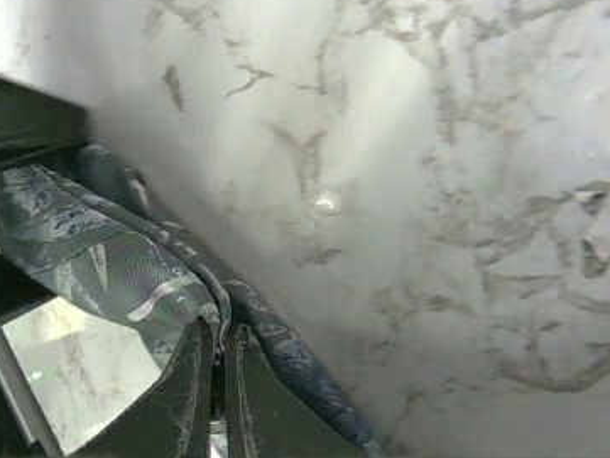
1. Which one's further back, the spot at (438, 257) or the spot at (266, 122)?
the spot at (266, 122)
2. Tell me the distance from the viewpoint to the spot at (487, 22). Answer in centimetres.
approx. 9.6 cm
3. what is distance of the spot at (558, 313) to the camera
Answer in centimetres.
approx. 9.8 cm
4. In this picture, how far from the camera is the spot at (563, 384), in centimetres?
approx. 10.0 cm
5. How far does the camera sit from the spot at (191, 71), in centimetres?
approx. 15.1 cm
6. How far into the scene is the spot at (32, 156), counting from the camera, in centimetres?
approx. 16.2 cm
